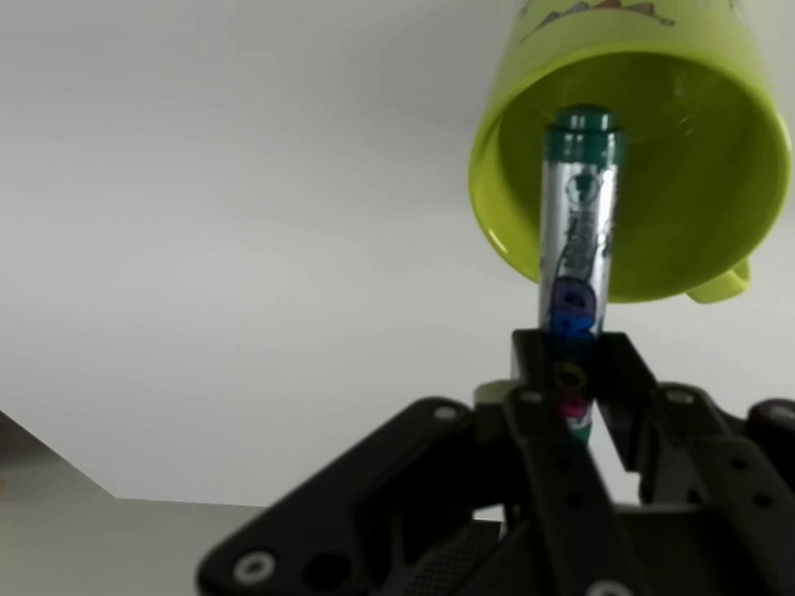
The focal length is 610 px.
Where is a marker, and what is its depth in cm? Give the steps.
Position in the image: (584, 139)
Endpoints: (540, 268), (608, 276)
Size in pixels = sqrt((608 - 540)**2 + (276 - 268)**2) = 68 px
Real size ~ 1.7 cm
Depth = focal length * real size / size in pixels = 610 * 1.7 / 68 = 15.2 cm
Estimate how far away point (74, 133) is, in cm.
31.2
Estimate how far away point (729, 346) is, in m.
0.345
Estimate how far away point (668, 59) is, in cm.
22.5
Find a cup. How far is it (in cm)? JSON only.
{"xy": [695, 176], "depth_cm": 21.7}
